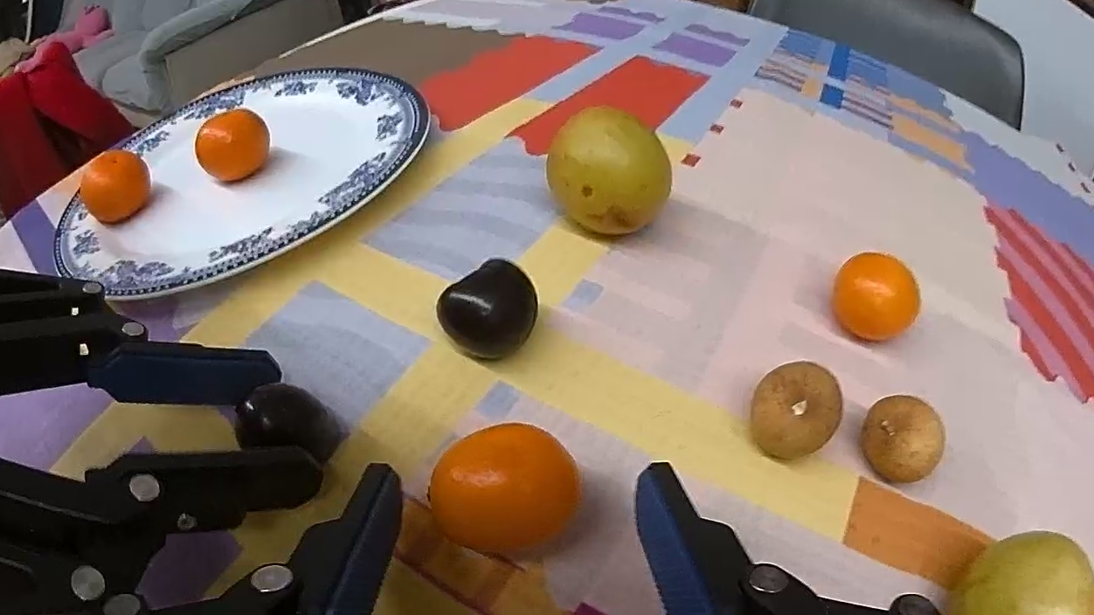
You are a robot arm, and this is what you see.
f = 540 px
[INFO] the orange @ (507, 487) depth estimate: 11.0 cm.
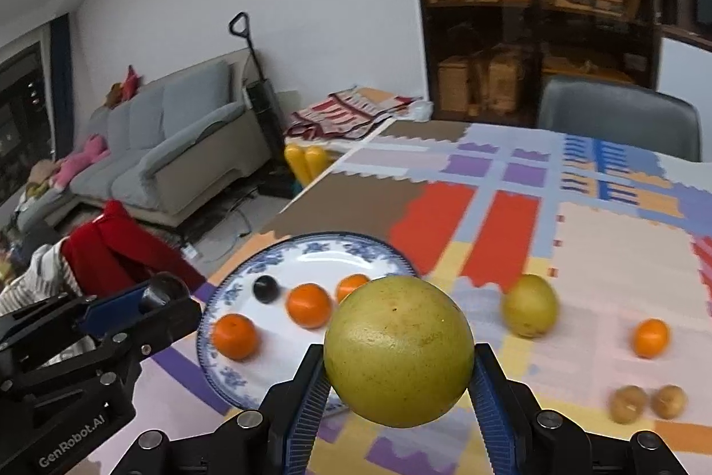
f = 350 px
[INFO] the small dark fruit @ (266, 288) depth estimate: 31.9 cm.
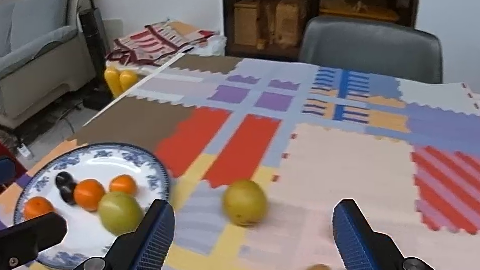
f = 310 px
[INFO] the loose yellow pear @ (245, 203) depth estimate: 30.1 cm.
